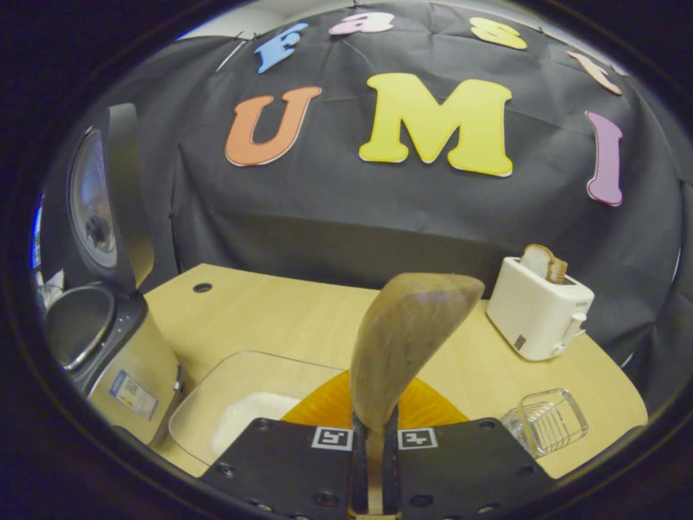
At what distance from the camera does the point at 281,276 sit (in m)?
0.704

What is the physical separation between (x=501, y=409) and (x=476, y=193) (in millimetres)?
476

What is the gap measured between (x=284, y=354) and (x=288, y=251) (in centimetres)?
38.7

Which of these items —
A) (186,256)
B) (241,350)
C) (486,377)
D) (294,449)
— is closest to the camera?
(294,449)

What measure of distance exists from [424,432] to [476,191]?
20.96 inches

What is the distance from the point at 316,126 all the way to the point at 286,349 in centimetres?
60.4

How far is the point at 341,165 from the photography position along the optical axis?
0.549 m

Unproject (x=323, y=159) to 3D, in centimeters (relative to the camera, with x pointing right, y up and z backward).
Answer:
(-6.4, 29.4, -56.0)

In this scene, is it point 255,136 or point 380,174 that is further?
point 255,136

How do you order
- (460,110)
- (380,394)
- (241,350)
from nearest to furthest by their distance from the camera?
1. (380,394)
2. (241,350)
3. (460,110)

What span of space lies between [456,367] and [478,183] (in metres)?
0.429

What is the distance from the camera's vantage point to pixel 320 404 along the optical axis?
3.52 inches

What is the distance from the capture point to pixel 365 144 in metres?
0.519

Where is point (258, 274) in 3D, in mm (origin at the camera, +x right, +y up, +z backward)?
(-259, -44, -668)

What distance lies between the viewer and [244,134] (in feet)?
2.005

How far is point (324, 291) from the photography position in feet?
1.883

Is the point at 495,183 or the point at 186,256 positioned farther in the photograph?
the point at 186,256

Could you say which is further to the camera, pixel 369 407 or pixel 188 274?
pixel 188 274

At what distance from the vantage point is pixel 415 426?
0.068 m

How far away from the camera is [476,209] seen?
18.24 inches

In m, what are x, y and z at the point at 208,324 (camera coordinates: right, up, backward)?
(-0.275, -0.134, -0.395)

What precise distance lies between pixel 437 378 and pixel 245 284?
20.52 inches

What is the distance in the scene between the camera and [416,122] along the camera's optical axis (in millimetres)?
459
